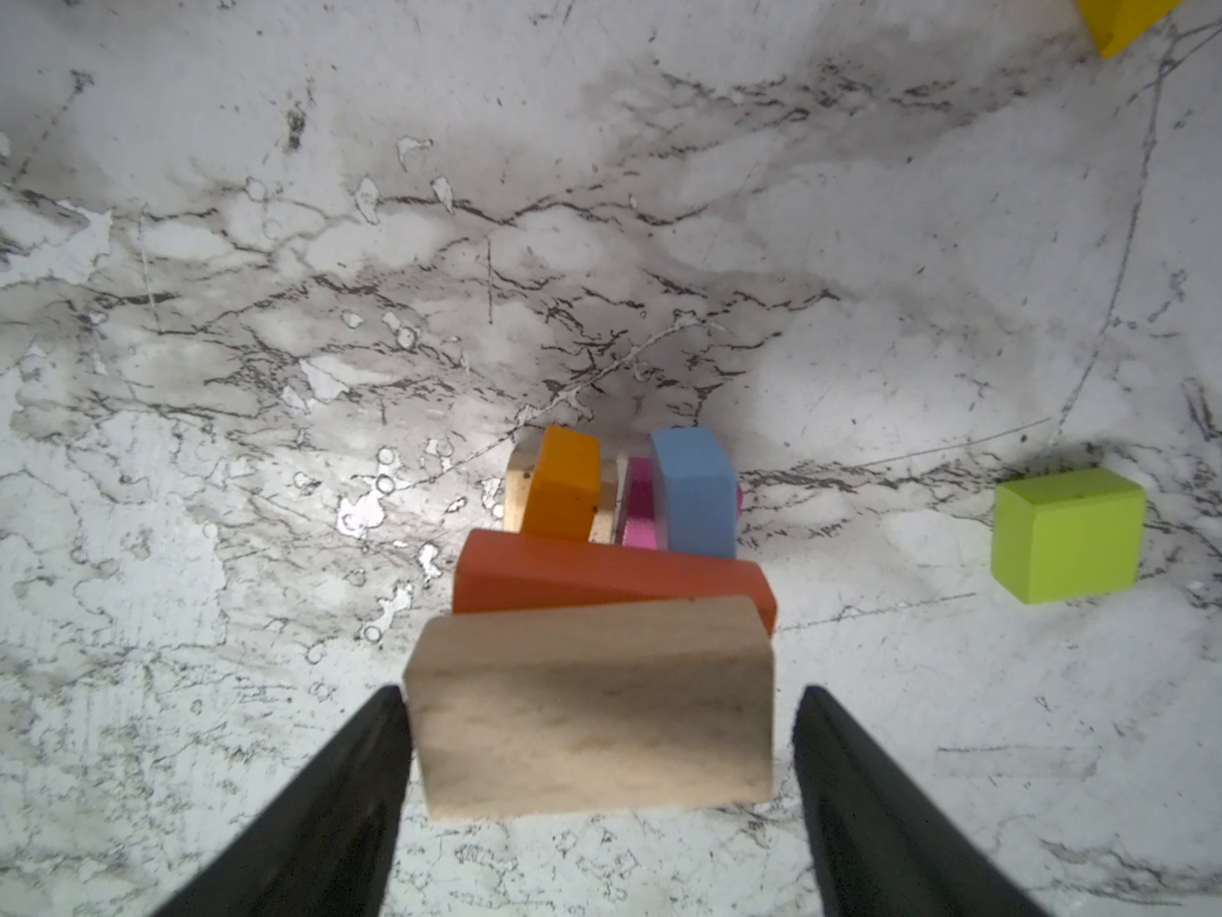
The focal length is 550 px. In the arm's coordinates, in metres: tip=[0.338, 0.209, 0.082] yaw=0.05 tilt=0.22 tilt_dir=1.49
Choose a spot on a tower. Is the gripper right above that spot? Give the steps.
Tower: pixel (609, 564)
Where the gripper would land: (599, 722)
Gap right in the picture ≈ 0.002 m
Gap up in the picture ≈ 0.019 m
Picture right, in the arm's axes = (cos(yaw), sin(yaw)) = (cos(0.05), sin(0.05)) = (0.999, 0.050)
Picture up, in the arm's axes = (-sin(yaw), cos(yaw)) = (-0.050, 0.999)
Move = gap right · picture right + gap up · picture up = 0.002 · (0.999, 0.050) + 0.019 · (-0.050, 0.999) = (0.001, 0.019) m
Goal = tip + move = (0.338, 0.209) + (0.001, 0.019) = (0.339, 0.228) m
Distance to move = √(0.001² + 0.019²) = 0.019 m
Lined up (within 0.02 m)? 0.019 < 0.02, so yes
